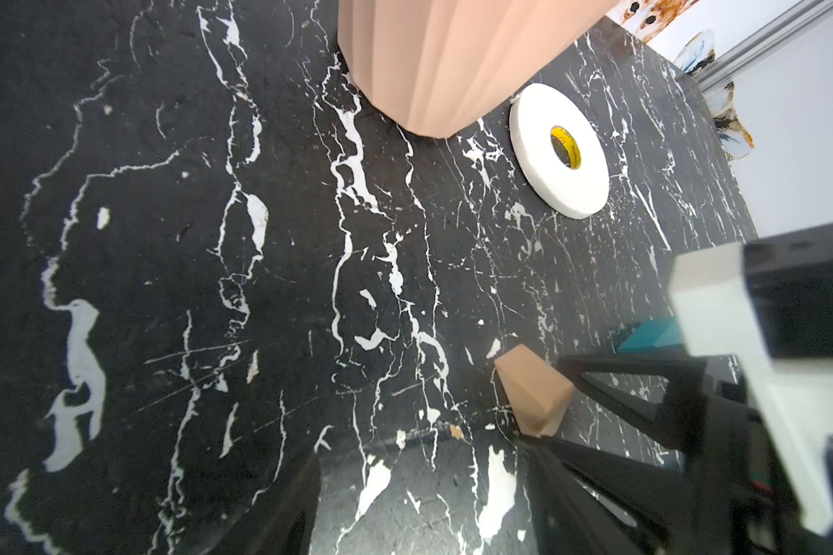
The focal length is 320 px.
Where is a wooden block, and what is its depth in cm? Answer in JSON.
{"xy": [539, 389], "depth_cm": 18.4}
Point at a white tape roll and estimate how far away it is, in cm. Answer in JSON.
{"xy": [546, 117], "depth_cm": 28.5}
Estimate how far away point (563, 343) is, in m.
0.237
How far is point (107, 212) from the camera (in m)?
0.126
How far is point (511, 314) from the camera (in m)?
0.219
